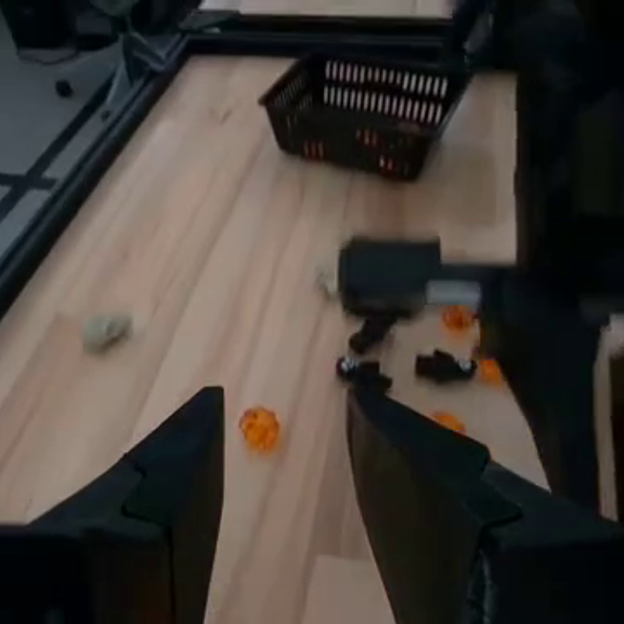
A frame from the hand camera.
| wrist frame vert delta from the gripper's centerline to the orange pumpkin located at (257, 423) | down by 4.4 inches |
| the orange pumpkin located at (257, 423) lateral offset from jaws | left by 0.2 inches |
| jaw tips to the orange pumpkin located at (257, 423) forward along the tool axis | 7.3 inches |
